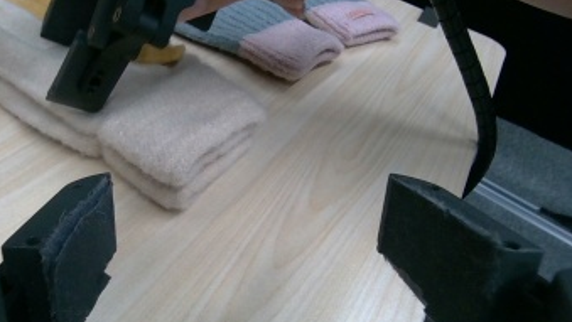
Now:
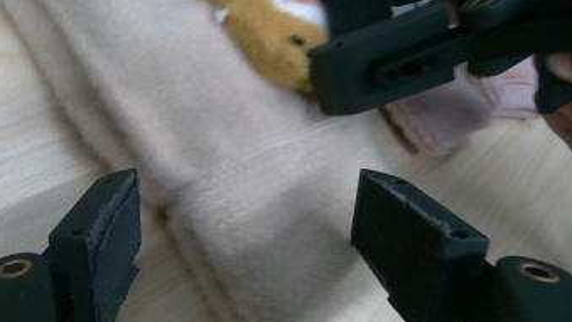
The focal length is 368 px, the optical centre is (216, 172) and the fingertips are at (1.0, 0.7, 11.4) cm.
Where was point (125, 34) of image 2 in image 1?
[43, 67]
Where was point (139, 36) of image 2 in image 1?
[53, 62]
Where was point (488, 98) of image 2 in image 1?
[338, 33]
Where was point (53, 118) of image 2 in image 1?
[25, 133]
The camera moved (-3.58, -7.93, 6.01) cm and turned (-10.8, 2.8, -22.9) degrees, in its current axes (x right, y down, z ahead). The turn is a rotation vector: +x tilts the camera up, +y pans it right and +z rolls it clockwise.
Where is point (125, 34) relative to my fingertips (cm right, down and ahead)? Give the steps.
Match in image 1: (43, 67)
Lens distortion: small
Corrected for the turn = (43, 67) rotated by (10.8, -2.8, 22.9) degrees = (79, -88)
Shift in y = -88 - 34 = -122 px
Pixels from centre = -88 - 172 = -260 px
Depth = (focal length × move down - pixels from centre × move ahead) / shift = (368 × (-7.93) - (-260) × 6.01) / (-122) = (-2918.24 - (-1562.6)) / (-122) = -1355.64 / (-122) = 11.1 cm
Right of the camera = (x - centre x) × depth / focal length = (125 - 216) × 11.1 / 368 = -2.7 cm
Down from the camera = (y - centre y) × depth / focal length = (34 - 172) × 11.1 / 368 = -4.2 cm
From the fingertips = (right, down, depth) - fingertips = (-2.7, -4.2, 11.1) - (1.0, 0.7, 11.4) = (-3.7, -4.9, -0.3) cm
Would the fingertips close on that exact spot? no
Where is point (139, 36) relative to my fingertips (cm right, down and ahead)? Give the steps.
Match in image 1: (53, 62)
Lens distortion: small
Corrected for the turn = (53, 62) rotated by (10.8, -2.8, 22.9) degrees = (92, -88)
Shift in y = -88 - 36 = -124 px
Pixels from centre = -88 - 172 = -260 px
Depth = (focal length × move down - pixels from centre × move ahead) / shift = (368 × (-7.93) - (-260) × 6.01) / (-124) = (-2918.24 - (-1562.6)) / (-124) = -1355.64 / (-124) = 10.9 cm
Right of the camera = (x - centre x) × depth / focal length = (139 - 216) × 10.9 / 368 = -2.3 cm
Down from the camera = (y - centre y) × depth / focal length = (36 - 172) × 10.9 / 368 = -4.0 cm
From the fingertips = (right, down, depth) - fingertips = (-2.3, -4.0, 10.9) - (1.0, 0.7, 11.4) = (-3.3, -4.7, -0.5) cm
Would the fingertips close on that exact spot? no
